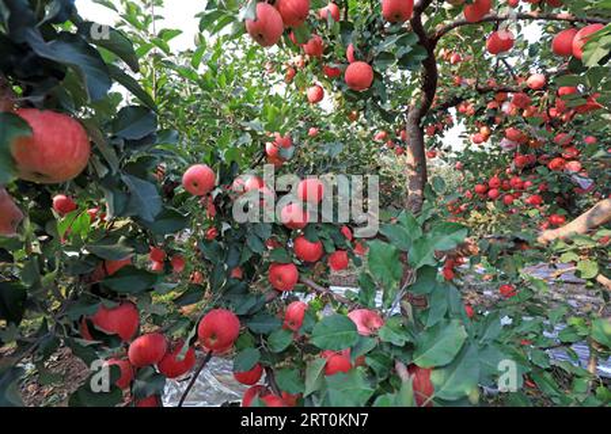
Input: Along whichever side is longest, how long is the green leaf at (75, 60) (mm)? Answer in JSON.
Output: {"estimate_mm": 96}
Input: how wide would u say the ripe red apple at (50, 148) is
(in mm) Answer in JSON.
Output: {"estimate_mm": 75}
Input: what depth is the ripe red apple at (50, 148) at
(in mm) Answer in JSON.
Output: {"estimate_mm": 451}
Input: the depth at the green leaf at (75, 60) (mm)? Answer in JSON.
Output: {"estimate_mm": 450}
